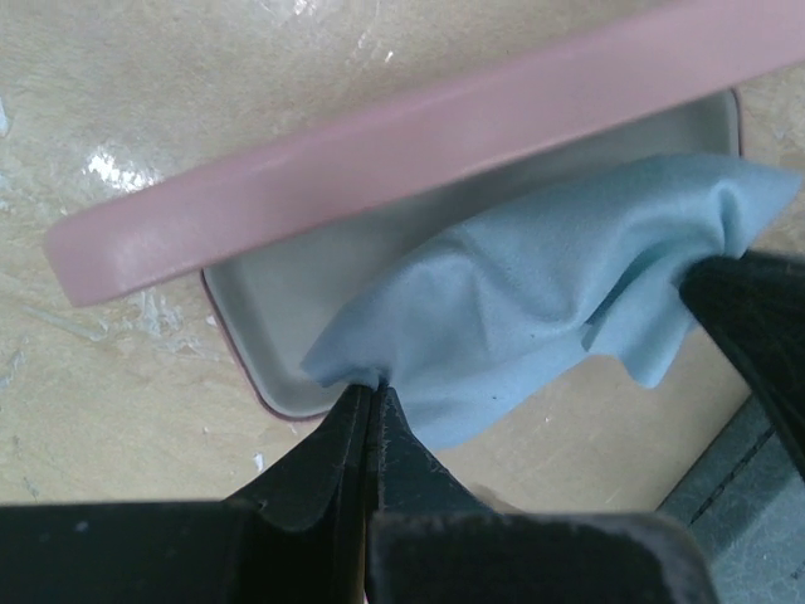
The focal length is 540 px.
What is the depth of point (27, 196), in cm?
15.6
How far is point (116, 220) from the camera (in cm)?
8.2
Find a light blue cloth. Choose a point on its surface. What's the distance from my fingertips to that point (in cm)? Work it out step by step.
Where the fingertips would meet: pixel (371, 395), depth ≈ 14.8 cm
Light blue cloth: pixel (538, 282), depth ≈ 13.4 cm
Ahead = object depth − fingertip depth = 13.4 − 14.8 = -1.4 cm
Right of the fingertips ≈ 4.2 cm
Down from the fingertips ≈ -3.0 cm
Straight-line distance = √(ahead² + right² + down²) = √((-1.4)² + 4.2² + (-3.0)²) = 5.3 cm
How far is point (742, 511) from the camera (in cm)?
19.4
